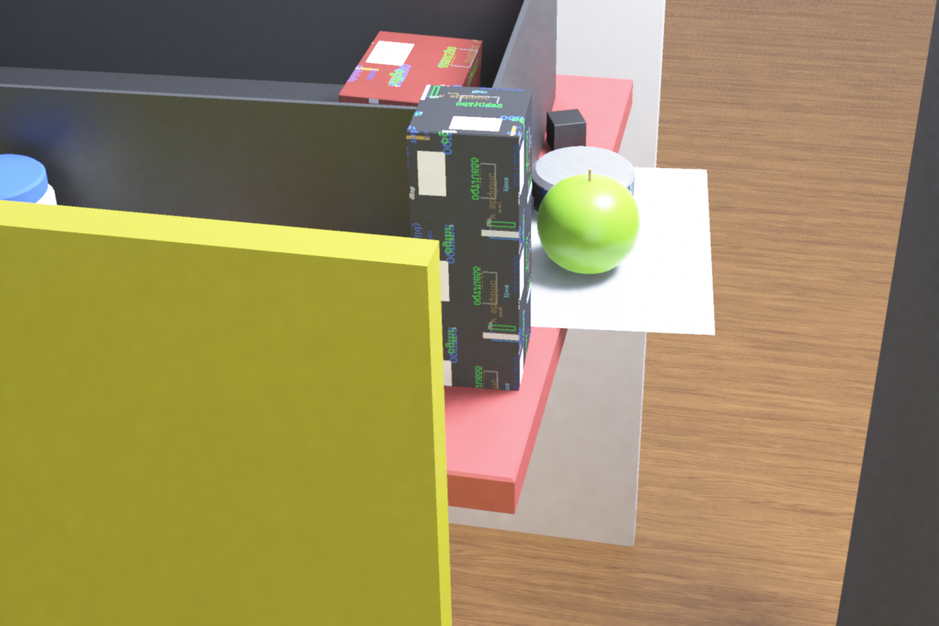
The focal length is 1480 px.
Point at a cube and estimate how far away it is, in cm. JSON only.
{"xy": [565, 129], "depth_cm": 129.0}
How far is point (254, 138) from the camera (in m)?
1.020
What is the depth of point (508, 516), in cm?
201.7
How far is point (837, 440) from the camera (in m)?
2.186
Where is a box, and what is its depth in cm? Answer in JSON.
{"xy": [477, 225], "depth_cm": 93.9}
